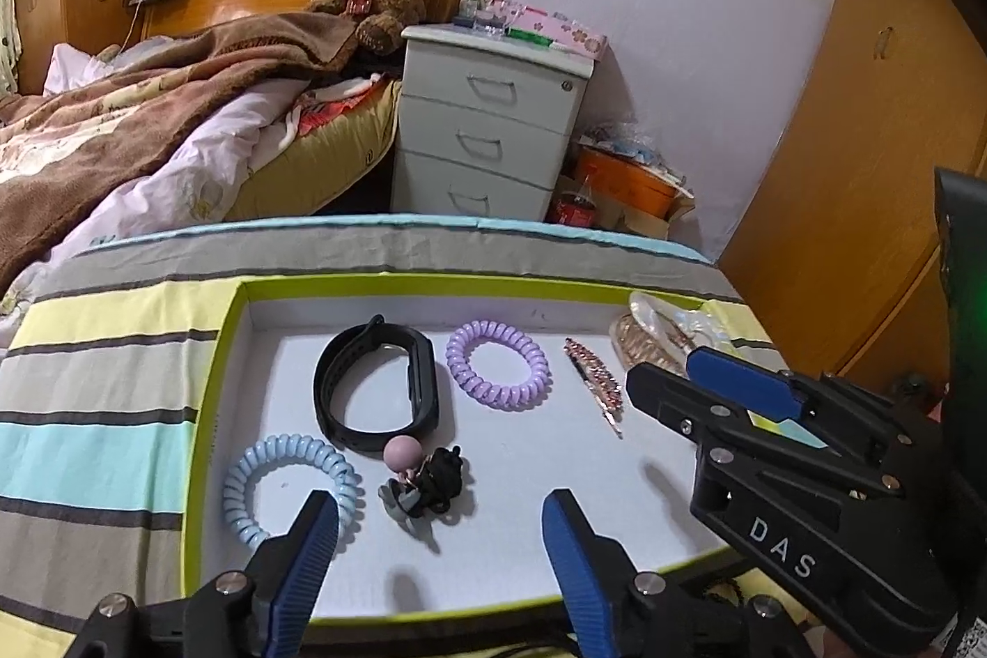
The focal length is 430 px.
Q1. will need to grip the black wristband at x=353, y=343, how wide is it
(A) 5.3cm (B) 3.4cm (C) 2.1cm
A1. (A) 5.3cm

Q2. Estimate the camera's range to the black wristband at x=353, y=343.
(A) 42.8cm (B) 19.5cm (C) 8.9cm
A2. (B) 19.5cm

